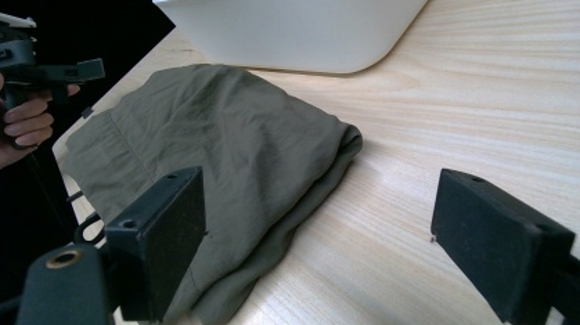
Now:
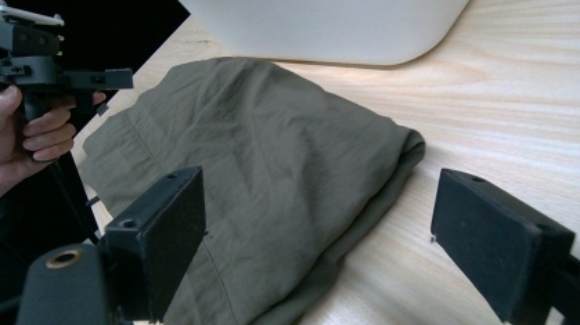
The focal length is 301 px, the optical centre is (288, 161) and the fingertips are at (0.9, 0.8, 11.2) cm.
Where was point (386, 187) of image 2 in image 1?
[328, 173]
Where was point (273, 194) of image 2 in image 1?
[235, 181]
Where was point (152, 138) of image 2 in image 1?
[132, 134]
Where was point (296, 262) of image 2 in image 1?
[248, 234]
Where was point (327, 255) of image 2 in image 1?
[276, 229]
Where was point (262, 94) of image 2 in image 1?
[232, 96]
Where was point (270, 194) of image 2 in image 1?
[233, 181]
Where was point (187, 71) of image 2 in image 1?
[168, 75]
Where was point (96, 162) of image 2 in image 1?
[77, 155]
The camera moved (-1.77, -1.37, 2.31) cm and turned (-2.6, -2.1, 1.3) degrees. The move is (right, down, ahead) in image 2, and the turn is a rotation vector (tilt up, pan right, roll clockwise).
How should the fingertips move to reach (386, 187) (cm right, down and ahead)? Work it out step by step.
In image 1: (328, 173)
Lens distortion: small
Without the rotation = (328, 173) rotated by (2.6, 2.1, -1.3) degrees = (339, 158)
Parallax in x = 339 - 386 = -47 px
Pixels from centre = 339 - 288 = 51 px
Depth = (focal length × move right - pixels from centre × move ahead) / parallax = (301 × (-1.77) - 51 × 2.31) / (-47) = (-532.77 - 117.81) / (-47) = -650.58 / (-47) = 13.8 cm
Right of the camera = (x - centre x) × depth / focal length = (386 - 288) × 13.8 / 301 = 4.5 cm
Down from the camera = (y - centre y) × depth / focal length = (187 - 161) × 13.8 / 301 = 1.2 cm
Offset = (right, down, depth) - fingertips = (4.5, 1.2, 13.8) - (0.9, 0.8, 11.2) = (3.6, 0.4, 2.6) cm
Between the fingers? no
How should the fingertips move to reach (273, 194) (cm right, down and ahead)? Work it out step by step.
In image 1: (235, 181)
Lens distortion: small
Without the rotation = (235, 181) rotated by (2.6, 2.1, -1.3) degrees = (247, 168)
Parallax in x = 247 - 273 = -26 px
Pixels from centre = 247 - 288 = -41 px
Depth = (focal length × move right - pixels from centre × move ahead) / parallax = (301 × (-1.77) - (-41) × 2.31) / (-26) = (-532.77 - (-94.71)) / (-26) = -438.06 / (-26) = 16.8 cm
Right of the camera = (x - centre x) × depth / focal length = (273 - 288) × 16.8 / 301 = -0.8 cm
Down from the camera = (y - centre y) × depth / focal length = (194 - 161) × 16.8 / 301 = 1.8 cm
Offset = (right, down, depth) - fingertips = (-0.8, 1.8, 16.8) - (0.9, 0.8, 11.2) = (-1.7, 1.0, 5.6) cm
Between the fingers? no
